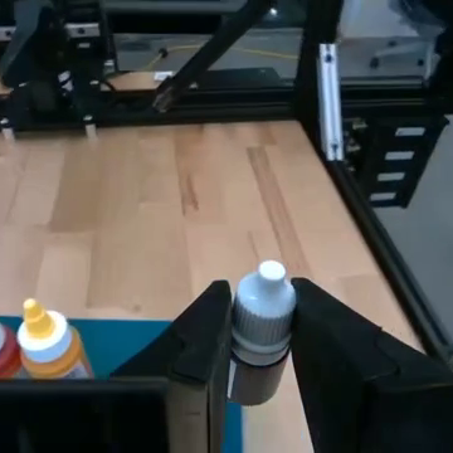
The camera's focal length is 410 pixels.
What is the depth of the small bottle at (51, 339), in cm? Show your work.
Physical size ≈ 3.5 cm
Endpoints: (18, 339), (79, 339)
Size in pixels = 79 - 18 = 61 px
Distance = focal length * physical size / size in pixels = 410 * 3.5 / 61 = 23.5 cm
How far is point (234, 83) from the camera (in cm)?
65.1
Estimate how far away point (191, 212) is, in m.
0.46
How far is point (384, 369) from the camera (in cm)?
6.2
